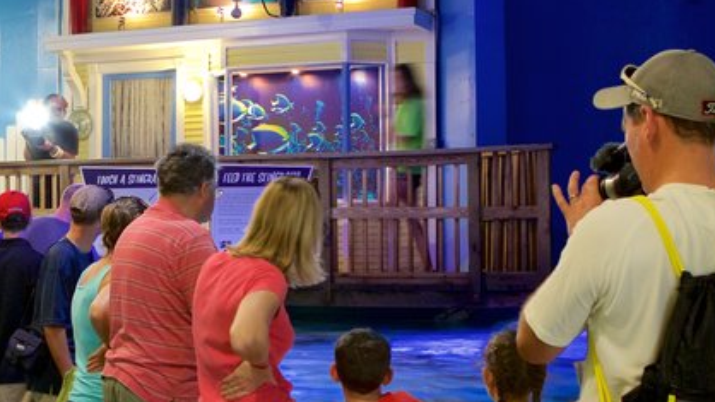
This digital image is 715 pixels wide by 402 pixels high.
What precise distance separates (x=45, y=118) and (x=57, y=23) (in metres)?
2.29

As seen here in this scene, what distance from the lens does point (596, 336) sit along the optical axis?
2574 mm

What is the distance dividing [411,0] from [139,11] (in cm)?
414

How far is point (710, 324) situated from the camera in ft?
8.00

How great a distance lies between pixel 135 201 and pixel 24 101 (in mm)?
17103

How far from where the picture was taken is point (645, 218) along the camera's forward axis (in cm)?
252

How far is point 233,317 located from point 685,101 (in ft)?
4.84

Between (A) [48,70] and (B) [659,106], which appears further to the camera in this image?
(A) [48,70]

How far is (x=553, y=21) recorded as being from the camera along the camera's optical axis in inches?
681

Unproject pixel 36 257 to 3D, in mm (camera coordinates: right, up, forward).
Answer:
(-1652, -288, 6461)

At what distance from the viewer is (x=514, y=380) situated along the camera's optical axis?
11.4 ft

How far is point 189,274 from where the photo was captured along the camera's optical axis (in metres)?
4.06

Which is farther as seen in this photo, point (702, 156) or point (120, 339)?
point (120, 339)

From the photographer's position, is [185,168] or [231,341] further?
[185,168]

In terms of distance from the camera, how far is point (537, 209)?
1333 cm

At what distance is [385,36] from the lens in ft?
57.5

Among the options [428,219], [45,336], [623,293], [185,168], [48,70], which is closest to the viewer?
[623,293]

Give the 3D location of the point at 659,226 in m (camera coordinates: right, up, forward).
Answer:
(0.56, -0.05, 2.50)

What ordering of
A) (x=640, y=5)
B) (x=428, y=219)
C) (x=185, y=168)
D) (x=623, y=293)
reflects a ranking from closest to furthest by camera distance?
(x=623, y=293) < (x=185, y=168) < (x=428, y=219) < (x=640, y=5)

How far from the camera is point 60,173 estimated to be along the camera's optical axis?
1414 centimetres

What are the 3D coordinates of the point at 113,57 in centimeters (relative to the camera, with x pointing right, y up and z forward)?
(-360, 214, 1875)

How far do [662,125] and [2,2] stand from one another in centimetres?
2048

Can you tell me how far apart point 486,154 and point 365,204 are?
4.51ft
